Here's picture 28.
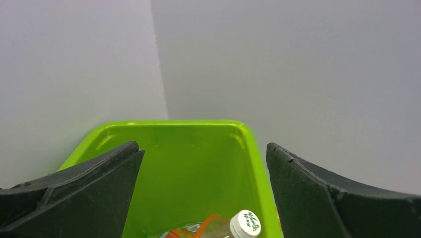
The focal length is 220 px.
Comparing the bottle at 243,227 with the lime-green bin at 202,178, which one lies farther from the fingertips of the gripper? The lime-green bin.
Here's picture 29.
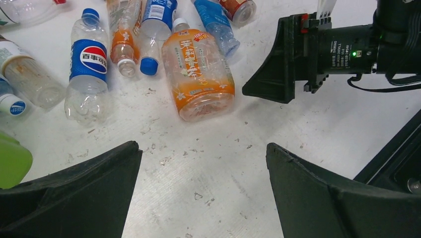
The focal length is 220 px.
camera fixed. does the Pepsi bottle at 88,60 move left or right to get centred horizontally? Right.
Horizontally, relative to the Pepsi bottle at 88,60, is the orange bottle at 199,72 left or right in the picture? Right.
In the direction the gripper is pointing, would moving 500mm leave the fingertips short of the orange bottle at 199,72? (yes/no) No.
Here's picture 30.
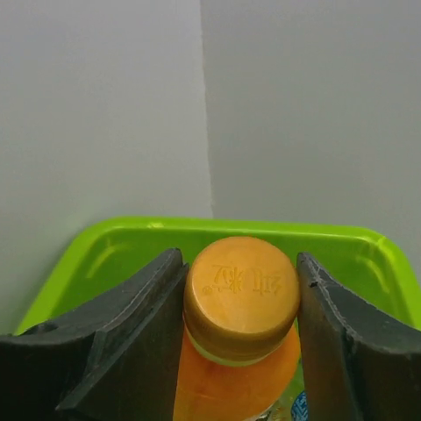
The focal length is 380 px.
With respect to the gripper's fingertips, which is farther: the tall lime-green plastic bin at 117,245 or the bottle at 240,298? The tall lime-green plastic bin.
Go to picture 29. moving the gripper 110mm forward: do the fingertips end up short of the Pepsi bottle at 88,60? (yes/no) Yes.
